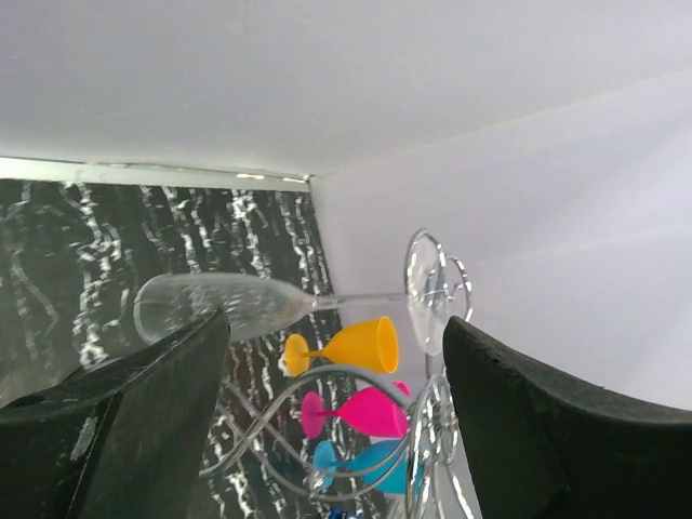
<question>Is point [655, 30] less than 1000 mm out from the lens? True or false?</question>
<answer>true</answer>
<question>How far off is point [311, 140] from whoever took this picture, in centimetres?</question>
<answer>Measured from the camera, point [311, 140] is 64.5 cm away.</answer>
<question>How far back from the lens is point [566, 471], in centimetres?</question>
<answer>The distance between the lens and point [566, 471] is 6.6 cm.</answer>
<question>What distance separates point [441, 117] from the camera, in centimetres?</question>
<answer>Point [441, 117] appears at a camera distance of 67.9 cm.</answer>
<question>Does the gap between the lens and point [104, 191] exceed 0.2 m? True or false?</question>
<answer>true</answer>
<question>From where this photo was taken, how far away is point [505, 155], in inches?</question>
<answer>The camera is separated from point [505, 155] by 30.5 in.</answer>
